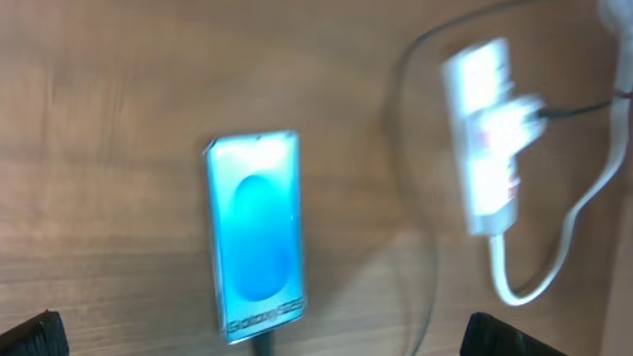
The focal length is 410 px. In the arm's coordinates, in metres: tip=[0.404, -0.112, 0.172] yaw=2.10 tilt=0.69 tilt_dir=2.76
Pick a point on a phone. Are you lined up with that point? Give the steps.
Phone: at (252, 161)
Going straight down, the gripper lands at: (104, 229)
Error right in the image: about 0.097 m
Error up in the image: about 0.042 m
Image right, in the arm's axes = (cos(yaw), sin(yaw)) = (cos(2.10), sin(2.10)) = (-0.505, 0.863)
Image up, in the arm's axes = (-sin(yaw), cos(yaw)) = (-0.863, -0.505)
Move = error right * image right + error up * image up = 0.097 * (-0.505, 0.863) + 0.042 * (-0.863, -0.505) = (-0.085, 0.063) m
New position = tip + move = (0.404, -0.112) + (-0.085, 0.063) = (0.319, -0.049) m
Distance to move = sqrt((-0.085)^2 + 0.063^2) = 0.106 m
Lined up (within 0.02 m)? 0.106 >= 0.02, so no
